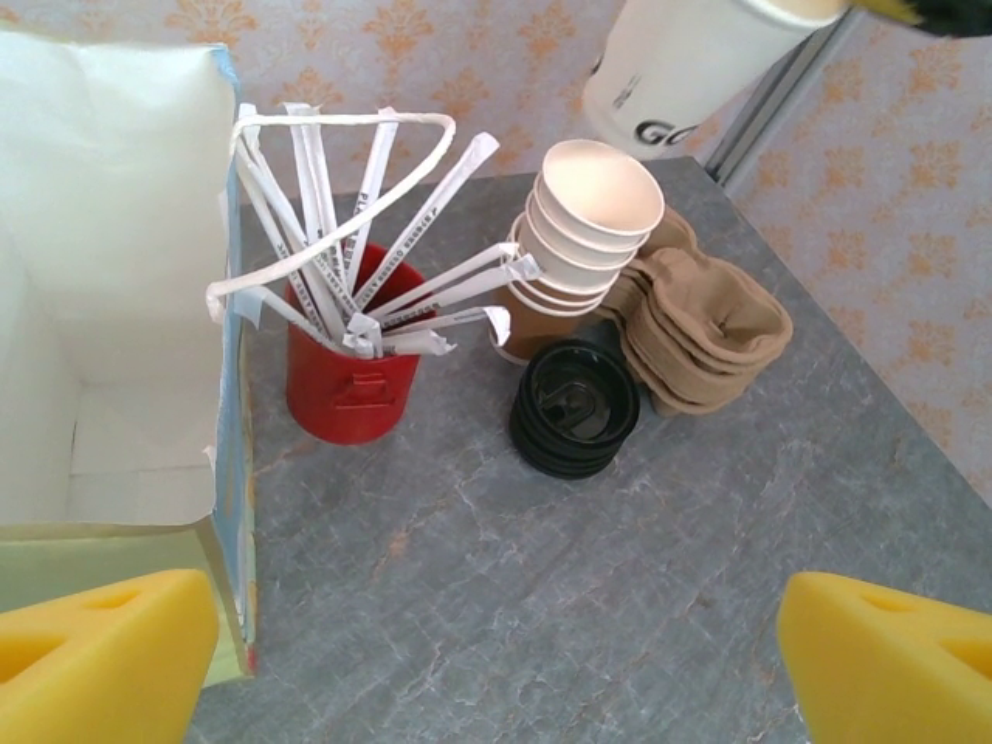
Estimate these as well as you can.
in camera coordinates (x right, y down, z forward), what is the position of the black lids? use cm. [6.5, 3.0, 46.0]
